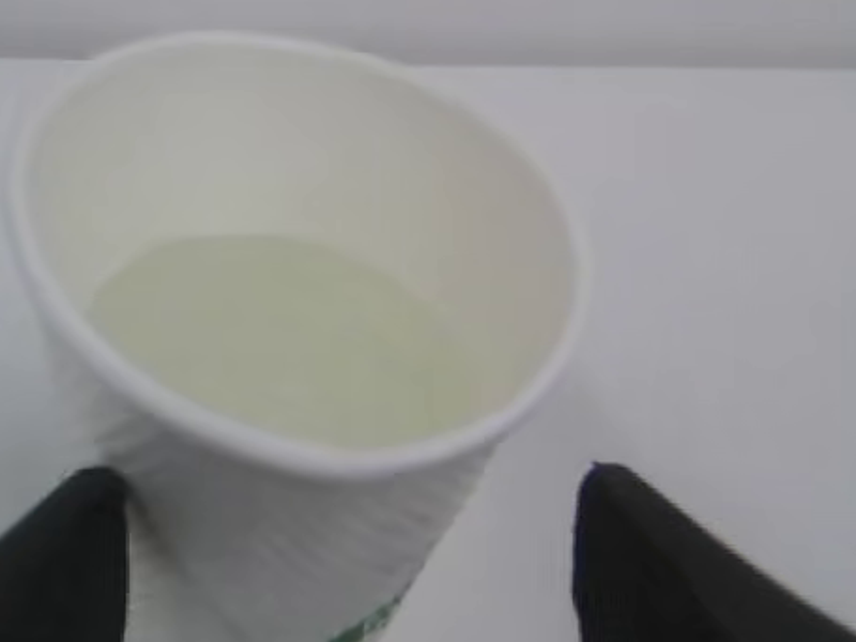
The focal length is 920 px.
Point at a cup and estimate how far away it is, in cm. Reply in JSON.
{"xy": [278, 552], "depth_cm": 10.8}
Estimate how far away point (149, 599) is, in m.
0.129
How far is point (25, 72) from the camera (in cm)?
34.9
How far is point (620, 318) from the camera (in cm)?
28.9
